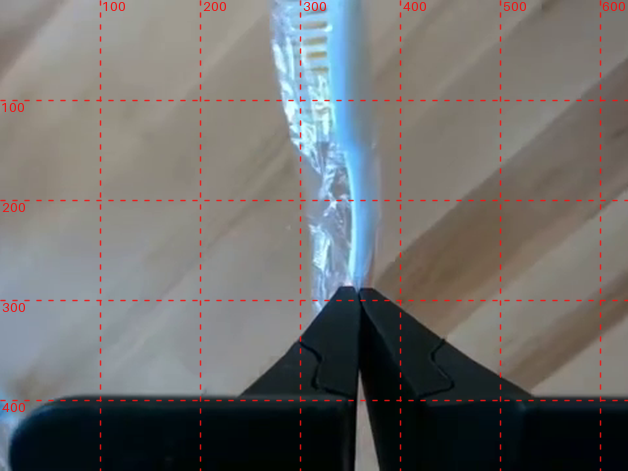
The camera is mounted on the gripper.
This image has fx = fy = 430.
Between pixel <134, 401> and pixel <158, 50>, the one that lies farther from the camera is pixel <158, 50>.
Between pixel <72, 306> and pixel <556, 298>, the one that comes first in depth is pixel <556, 298>.
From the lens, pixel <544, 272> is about 195 mm away.
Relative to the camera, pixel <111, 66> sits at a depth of 232 mm.
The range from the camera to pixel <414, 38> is 203 mm.
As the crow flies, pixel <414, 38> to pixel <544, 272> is 127 mm.
